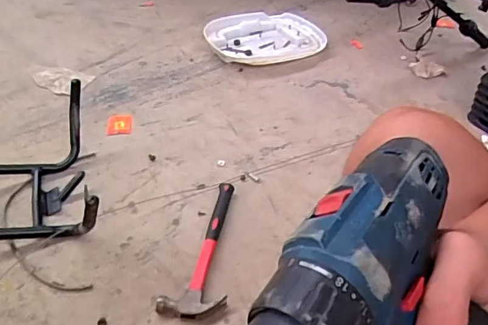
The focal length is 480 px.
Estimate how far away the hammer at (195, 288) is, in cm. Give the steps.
Edge pixels: (232, 184), (159, 314)
Real span parallel to the image plane ≈ 25.5 cm
Span in pixels = sqrt((232 - 159)^2 + (314 - 184)^2) = 149 px
Distance = focal length * real span / span in pixels = 480 * 25.5 / 149 = 82.1 cm
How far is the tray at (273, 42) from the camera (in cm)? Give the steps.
Edge pixels: (204, 38), (327, 38)
Real span parallel to the image plane ≈ 37.5 cm
Span in pixels = 327 - 204 = 123 px
Distance = focal length * real span / span in pixels = 480 * 37.5 / 123 = 146.3 cm
